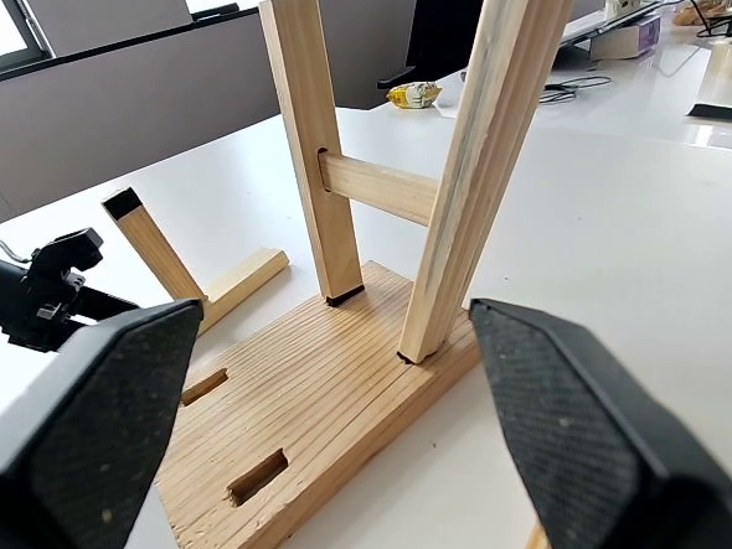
estimated depth of point column 44, row 15	0.96 m
point column 446, row 97 distance from viewpoint	0.81 m
farther-by point column 349, row 160 vs point column 544, row 491	0.18 m
point column 598, row 293 depth	0.31 m
point column 436, row 229 depth from viewpoint	0.19 m
point column 178, row 218 camera range	0.54 m
true distance point column 178, row 218 to point column 446, row 97	0.59 m
